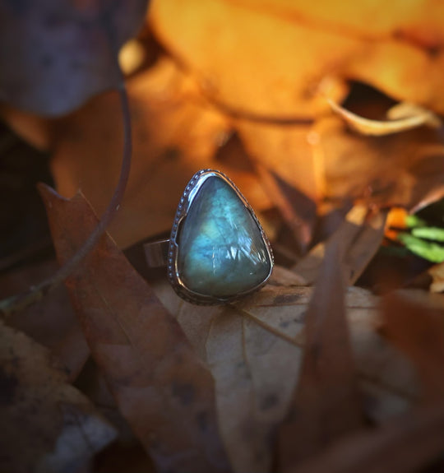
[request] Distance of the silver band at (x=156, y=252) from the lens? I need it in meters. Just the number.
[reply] 0.147
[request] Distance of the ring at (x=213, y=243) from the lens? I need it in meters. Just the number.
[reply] 0.140
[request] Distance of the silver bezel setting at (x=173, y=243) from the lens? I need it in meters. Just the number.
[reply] 0.142
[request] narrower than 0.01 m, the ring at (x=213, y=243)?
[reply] No.
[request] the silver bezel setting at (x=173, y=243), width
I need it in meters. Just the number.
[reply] 0.019
